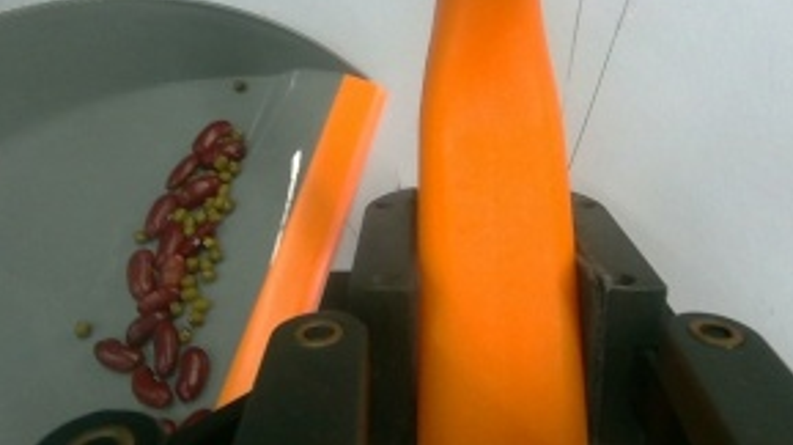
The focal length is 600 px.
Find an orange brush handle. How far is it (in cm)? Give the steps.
Pixel: (492, 149)
Edges: (418, 206), (569, 206)
Size in the image = 569 - 418 = 151 px
True size ≈ 2.2 cm
Depth = focal length × true size / size in the image = 600 × 2.2 / 151 = 8.7 cm
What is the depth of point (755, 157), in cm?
21.1
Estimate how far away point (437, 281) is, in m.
0.084
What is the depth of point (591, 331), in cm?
7.8
